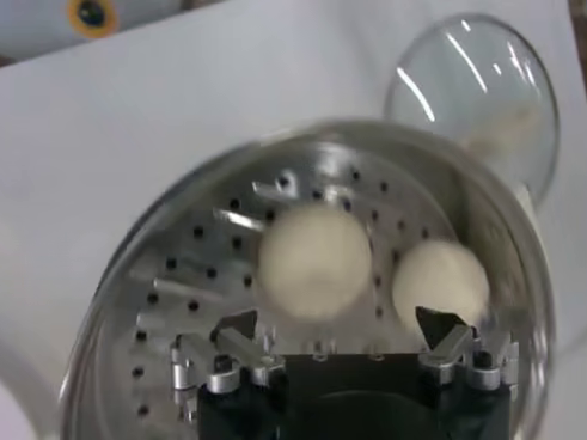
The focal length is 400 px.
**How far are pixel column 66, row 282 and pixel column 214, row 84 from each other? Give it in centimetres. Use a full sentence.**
Pixel column 66, row 282 and pixel column 214, row 84 are 22.7 centimetres apart.

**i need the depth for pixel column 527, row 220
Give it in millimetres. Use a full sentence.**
Pixel column 527, row 220 sits 239 millimetres from the camera.

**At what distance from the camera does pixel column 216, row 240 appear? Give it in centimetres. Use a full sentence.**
In this image, the depth of pixel column 216, row 240 is roughly 25.0 centimetres.

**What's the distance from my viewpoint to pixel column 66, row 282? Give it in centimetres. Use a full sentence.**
From where the picture was taken, pixel column 66, row 282 is about 35.9 centimetres away.

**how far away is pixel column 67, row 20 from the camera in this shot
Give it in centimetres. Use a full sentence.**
The distance from the camera to pixel column 67, row 20 is 78.0 centimetres.

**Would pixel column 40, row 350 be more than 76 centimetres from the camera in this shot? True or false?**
False

